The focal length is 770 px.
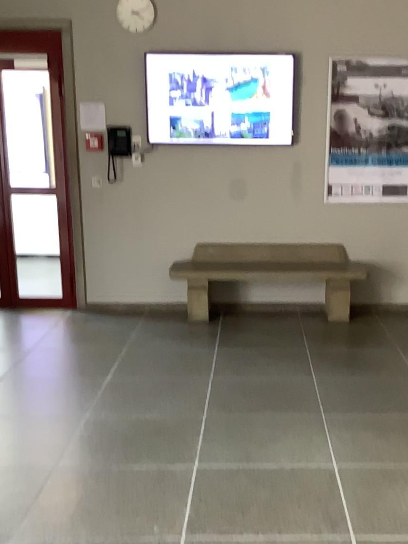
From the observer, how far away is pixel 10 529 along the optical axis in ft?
10.3

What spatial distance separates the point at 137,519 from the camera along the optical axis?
10.5 ft

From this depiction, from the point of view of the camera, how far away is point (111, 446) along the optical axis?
3.93 metres

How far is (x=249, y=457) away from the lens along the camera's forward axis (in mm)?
3768

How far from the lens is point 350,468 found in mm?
3613

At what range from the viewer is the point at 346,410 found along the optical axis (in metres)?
4.36
